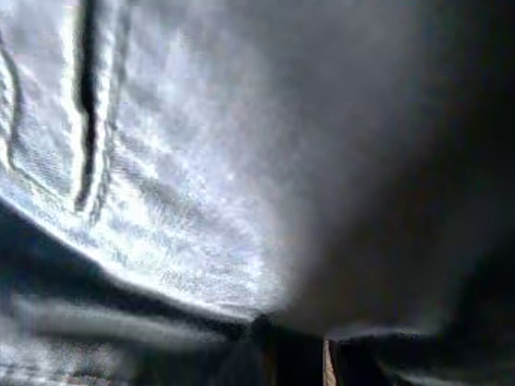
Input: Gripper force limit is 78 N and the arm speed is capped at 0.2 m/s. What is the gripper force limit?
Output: 78 N
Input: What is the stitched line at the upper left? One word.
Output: Seam
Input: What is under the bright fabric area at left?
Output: A dark fold
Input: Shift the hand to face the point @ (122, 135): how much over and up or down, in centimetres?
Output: 3.4 to the left / 4.0 up
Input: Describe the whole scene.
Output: A close-up, blurry view of greyish-blue fabric that looks like denim, with stitched seams at the upper left. The left side is brightly lit, while the right side falls into deep shadow. Darker folds run along the bottom.
